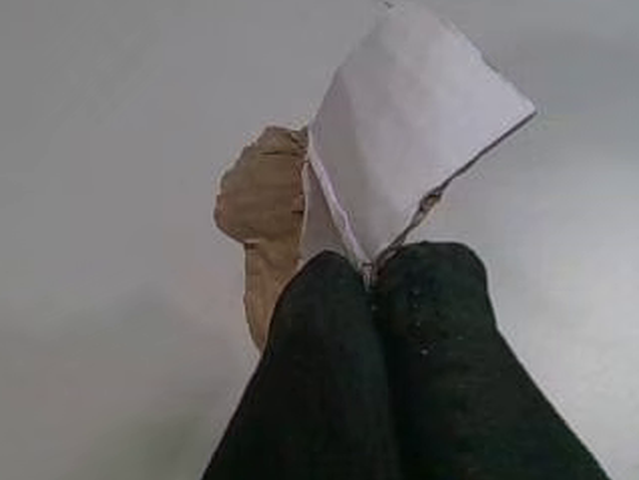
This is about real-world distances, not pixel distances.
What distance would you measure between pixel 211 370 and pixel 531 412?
0.462 ft

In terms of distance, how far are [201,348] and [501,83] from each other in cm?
12.4

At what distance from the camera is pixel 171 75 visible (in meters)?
0.28

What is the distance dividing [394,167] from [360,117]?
0.036ft

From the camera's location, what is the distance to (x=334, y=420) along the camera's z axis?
6.5cm

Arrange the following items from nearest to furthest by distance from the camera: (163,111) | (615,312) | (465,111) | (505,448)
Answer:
(505,448)
(465,111)
(615,312)
(163,111)

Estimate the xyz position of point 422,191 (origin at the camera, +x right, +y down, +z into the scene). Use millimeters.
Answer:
(13, -6, 98)

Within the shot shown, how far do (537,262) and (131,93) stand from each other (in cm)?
14.8

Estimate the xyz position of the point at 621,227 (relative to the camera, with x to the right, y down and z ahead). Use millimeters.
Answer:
(81, -3, 219)

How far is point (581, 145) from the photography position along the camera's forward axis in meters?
0.24

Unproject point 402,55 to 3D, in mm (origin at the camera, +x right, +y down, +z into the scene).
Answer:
(11, -25, 108)

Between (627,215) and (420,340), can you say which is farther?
(627,215)

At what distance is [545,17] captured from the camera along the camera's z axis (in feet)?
0.93

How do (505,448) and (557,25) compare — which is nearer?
(505,448)

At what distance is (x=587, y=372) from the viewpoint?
0.630 ft

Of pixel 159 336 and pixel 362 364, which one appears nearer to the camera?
pixel 362 364

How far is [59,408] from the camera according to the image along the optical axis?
19.7 centimetres

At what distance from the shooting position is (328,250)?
11.1 cm

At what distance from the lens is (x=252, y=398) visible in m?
0.07

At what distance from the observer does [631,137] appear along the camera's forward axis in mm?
241

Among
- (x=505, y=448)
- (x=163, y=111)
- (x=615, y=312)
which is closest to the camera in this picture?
(x=505, y=448)

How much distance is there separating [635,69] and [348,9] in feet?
0.34

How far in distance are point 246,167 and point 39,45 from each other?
20.0cm
